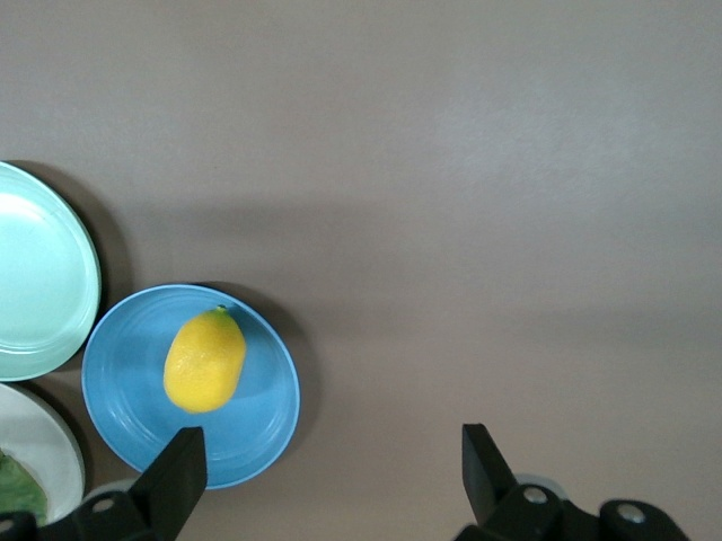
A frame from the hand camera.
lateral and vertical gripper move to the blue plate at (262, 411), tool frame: left 3in and down 4in
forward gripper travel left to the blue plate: 9in
